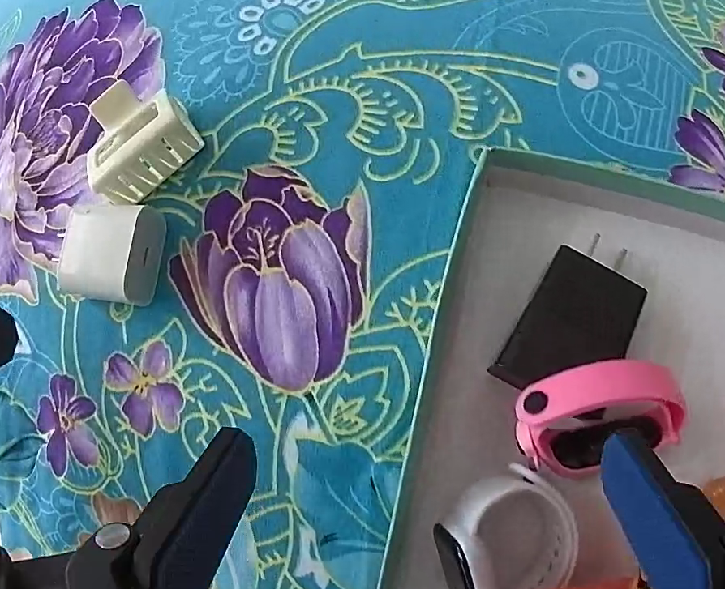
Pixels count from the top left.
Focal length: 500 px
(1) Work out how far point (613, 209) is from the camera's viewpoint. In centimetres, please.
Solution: 18.4 centimetres, roughly.
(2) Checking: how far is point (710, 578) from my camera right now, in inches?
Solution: I'd estimate 2.2 inches.
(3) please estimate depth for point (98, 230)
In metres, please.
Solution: Depth: 0.194 metres.
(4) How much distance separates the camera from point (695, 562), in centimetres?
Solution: I'd say 6.0 centimetres.
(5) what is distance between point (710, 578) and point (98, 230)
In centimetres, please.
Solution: Estimated: 23.2 centimetres.
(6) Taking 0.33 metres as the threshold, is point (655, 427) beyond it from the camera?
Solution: No.
